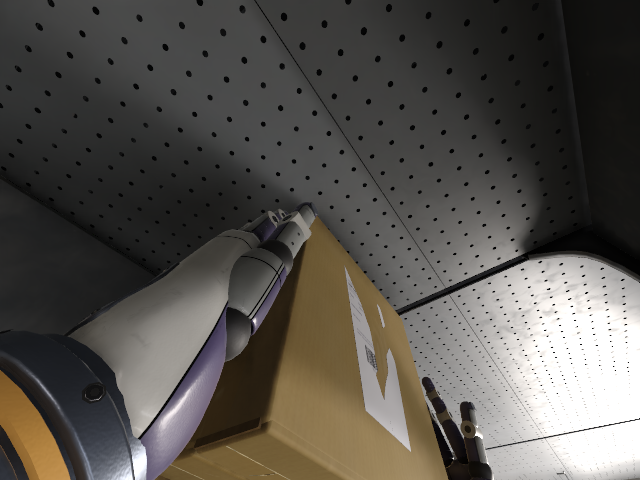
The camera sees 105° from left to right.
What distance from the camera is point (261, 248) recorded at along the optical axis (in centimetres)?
12.3

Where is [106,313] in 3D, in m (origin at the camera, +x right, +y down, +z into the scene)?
(-0.060, 0.021, 0.069)

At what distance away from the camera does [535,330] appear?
47.8cm

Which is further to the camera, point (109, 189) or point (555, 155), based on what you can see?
point (109, 189)

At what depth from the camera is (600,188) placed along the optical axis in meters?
0.28

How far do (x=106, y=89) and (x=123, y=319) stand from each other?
0.29m

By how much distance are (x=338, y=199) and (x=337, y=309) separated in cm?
14.4

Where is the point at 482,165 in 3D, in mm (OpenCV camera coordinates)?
(191, -88, 289)

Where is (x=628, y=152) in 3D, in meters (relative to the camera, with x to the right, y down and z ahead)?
(0.277, -0.079, 0.221)

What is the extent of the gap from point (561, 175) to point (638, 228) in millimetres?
88

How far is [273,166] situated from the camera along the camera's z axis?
28.8 cm

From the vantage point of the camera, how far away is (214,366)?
7.6 centimetres

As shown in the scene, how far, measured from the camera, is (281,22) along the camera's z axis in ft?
0.70

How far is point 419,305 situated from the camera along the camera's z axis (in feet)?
1.43

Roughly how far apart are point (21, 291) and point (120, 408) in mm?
327

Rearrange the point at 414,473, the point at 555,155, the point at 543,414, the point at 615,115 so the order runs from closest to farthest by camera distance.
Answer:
1. the point at 414,473
2. the point at 615,115
3. the point at 555,155
4. the point at 543,414

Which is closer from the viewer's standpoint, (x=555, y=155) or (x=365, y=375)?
(x=365, y=375)

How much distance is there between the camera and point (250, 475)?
0.14 m

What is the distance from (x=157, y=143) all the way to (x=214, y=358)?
28.5cm

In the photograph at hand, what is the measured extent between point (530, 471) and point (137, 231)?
1728mm

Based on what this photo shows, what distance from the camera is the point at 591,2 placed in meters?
0.18

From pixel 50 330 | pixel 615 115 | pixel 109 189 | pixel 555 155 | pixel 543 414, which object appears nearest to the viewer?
pixel 615 115

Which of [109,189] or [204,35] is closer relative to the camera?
[204,35]
